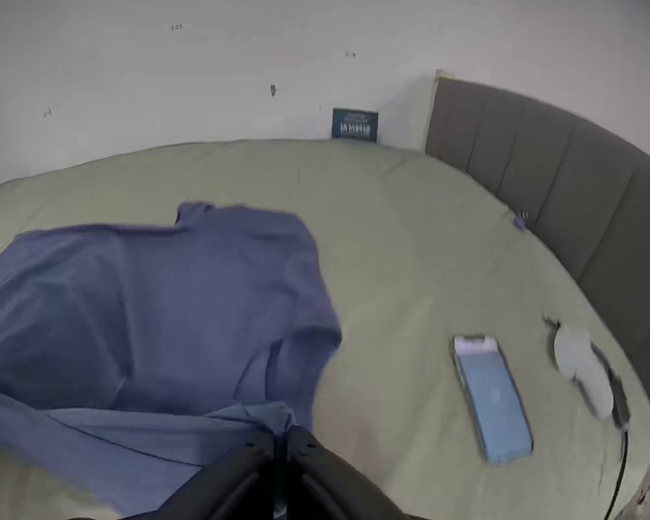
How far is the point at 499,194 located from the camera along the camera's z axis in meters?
0.608

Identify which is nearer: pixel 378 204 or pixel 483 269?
pixel 483 269

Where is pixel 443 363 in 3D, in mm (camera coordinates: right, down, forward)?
(128, 103, 271)

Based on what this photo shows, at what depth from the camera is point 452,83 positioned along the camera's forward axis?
79.8 centimetres

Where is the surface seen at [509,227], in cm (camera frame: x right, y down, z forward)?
(37.0, -7.6, 49.7)

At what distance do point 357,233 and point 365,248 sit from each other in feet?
0.135

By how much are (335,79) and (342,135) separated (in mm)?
222

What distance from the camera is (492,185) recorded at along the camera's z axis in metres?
0.632

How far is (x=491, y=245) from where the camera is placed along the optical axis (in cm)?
45.0

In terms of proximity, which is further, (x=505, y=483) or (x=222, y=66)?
(x=222, y=66)

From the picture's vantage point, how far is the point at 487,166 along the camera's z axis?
0.652 m

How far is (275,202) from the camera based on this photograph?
0.505 metres

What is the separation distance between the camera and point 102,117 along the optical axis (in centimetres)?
79.9

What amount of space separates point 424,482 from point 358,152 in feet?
2.758

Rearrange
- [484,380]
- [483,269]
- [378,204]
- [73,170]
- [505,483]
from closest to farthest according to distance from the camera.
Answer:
1. [505,483]
2. [484,380]
3. [483,269]
4. [378,204]
5. [73,170]

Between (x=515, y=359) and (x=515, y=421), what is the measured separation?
0.081 m

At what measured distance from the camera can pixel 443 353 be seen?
11.05 inches

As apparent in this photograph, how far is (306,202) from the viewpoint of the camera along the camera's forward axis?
1.681ft

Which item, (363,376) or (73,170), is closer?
(363,376)

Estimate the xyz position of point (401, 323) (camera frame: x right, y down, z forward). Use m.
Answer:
(0.087, 0.069, 0.306)

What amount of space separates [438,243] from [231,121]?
87.7 cm

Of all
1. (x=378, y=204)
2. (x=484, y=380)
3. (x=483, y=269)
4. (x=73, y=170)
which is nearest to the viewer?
(x=484, y=380)

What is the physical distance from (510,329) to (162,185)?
705 mm
